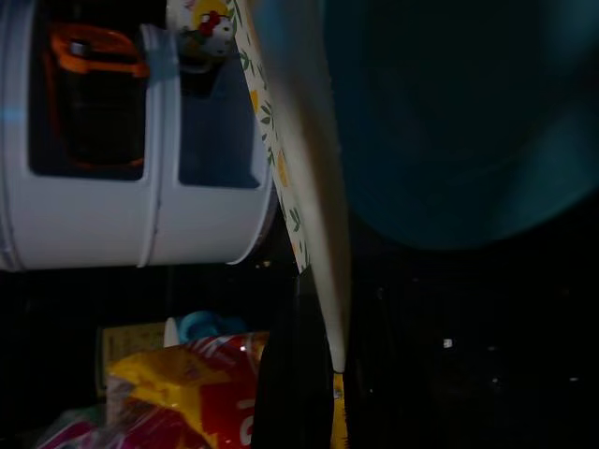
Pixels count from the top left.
distance camera to point <145, 238>: 31.9 centimeters.
distance camera to point <216, 56>: 41.5 centimeters.
distance camera to point <129, 263>: 33.5 centimeters.
distance camera to point <225, 209>: 33.9 centimeters.
distance camera to point <215, 249>: 35.9 centimeters.
distance camera to point <316, 334>: 7.5 centimeters.
estimated depth of point <314, 339>: 7.4 centimeters.
point-to-point distance point <316, 334>–point <129, 263>: 30.5 centimeters.
